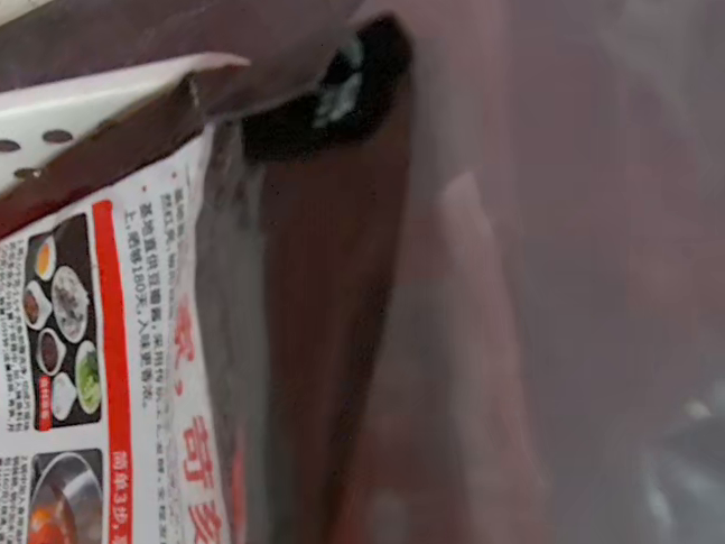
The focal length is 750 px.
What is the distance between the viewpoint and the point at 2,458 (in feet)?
0.565

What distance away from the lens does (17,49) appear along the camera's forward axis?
0.892 feet

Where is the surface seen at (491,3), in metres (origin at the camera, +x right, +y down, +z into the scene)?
(0.035, -0.077, 0.275)

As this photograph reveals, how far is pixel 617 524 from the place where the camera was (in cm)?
23.4

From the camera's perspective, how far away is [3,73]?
0.884 feet

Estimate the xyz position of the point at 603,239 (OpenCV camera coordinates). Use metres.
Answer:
(0.066, -0.007, 0.256)

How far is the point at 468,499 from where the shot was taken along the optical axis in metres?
0.234

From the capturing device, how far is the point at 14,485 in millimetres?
169

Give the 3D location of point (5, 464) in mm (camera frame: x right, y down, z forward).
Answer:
(-89, 44, 172)

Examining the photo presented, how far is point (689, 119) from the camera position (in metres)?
0.265

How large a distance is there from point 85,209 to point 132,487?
63mm

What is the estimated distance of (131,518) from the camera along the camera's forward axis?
0.505ft

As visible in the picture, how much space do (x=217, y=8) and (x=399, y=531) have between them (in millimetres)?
175

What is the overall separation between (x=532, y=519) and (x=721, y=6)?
0.500 ft

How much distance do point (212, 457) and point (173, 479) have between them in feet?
0.069

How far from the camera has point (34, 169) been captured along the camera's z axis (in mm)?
201

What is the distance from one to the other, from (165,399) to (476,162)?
140 mm
